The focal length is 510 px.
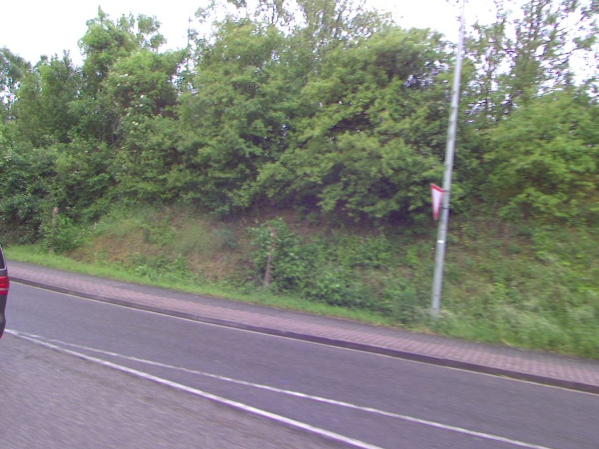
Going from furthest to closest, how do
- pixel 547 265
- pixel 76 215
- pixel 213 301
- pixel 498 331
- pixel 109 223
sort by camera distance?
pixel 76 215, pixel 109 223, pixel 213 301, pixel 547 265, pixel 498 331

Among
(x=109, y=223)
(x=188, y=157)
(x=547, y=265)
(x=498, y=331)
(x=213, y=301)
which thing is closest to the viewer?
(x=498, y=331)

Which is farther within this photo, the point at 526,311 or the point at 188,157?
the point at 188,157

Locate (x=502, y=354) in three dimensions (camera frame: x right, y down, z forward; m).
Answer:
(3.91, 2.41, 9.74)

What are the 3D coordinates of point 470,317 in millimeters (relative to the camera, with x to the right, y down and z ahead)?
(4028, 2112, 11961)

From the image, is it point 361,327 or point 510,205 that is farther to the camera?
point 510,205

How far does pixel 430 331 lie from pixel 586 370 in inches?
131

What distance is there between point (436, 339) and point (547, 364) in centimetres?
229

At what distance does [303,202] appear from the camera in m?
16.3

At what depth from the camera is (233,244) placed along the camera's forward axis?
53.1ft

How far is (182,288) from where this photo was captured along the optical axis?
48.9 feet

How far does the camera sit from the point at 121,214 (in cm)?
1930

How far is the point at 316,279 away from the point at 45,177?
44.4 ft

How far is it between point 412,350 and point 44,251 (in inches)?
626

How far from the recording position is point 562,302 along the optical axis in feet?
38.3

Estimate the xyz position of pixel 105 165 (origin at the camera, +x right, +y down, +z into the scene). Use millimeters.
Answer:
(-7791, -2270, 20967)

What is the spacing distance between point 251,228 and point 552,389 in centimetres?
1063

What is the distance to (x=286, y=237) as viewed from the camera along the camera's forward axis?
14627 mm

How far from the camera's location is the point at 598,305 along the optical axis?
37.0 feet

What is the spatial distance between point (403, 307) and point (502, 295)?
2331mm

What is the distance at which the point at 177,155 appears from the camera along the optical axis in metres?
20.4

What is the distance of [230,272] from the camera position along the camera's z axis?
52.0 ft

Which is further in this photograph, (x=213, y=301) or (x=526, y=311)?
(x=213, y=301)
